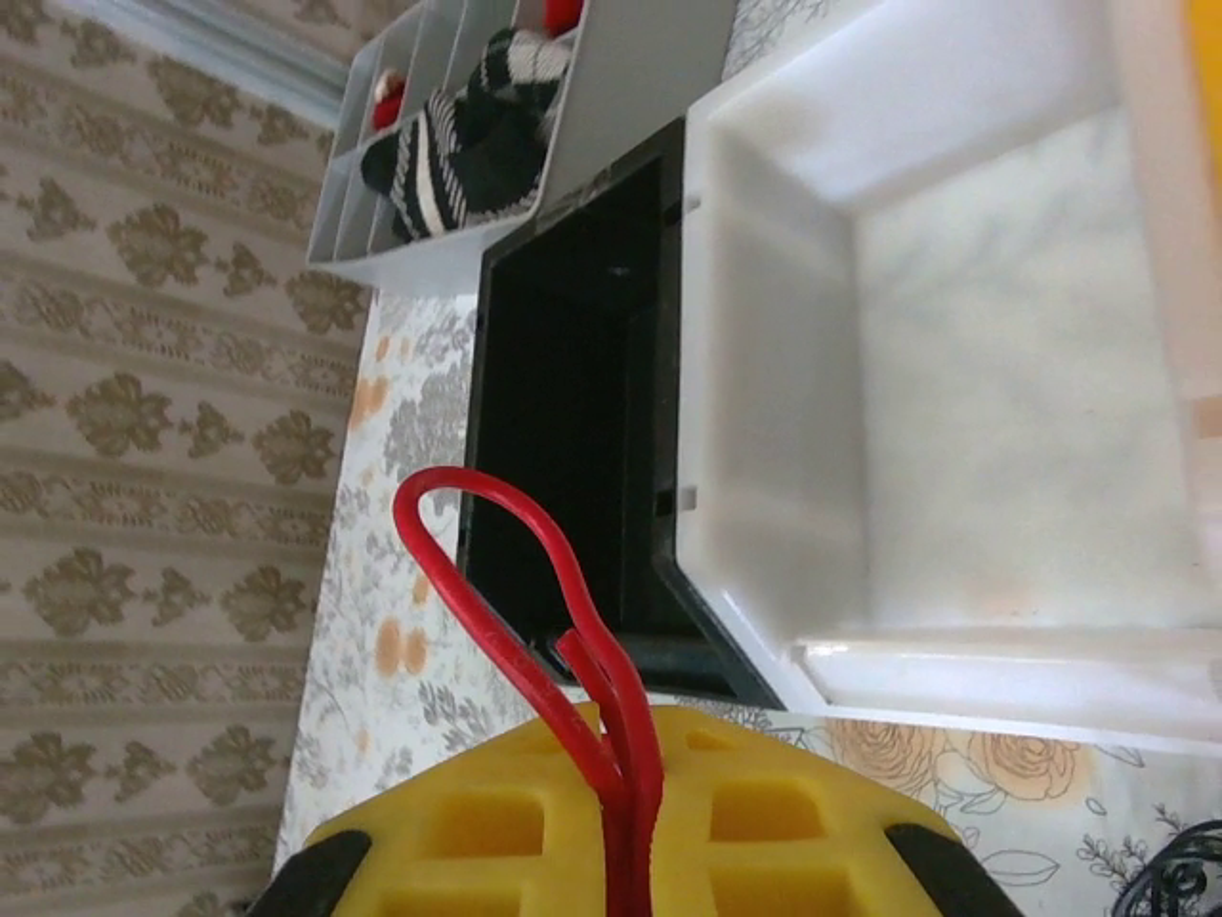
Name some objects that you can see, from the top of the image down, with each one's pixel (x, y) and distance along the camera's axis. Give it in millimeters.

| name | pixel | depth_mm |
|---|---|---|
| gray compartment organizer | [636, 65] | 308 |
| black plastic bin | [575, 386] | 330 |
| white plastic bin | [934, 449] | 230 |

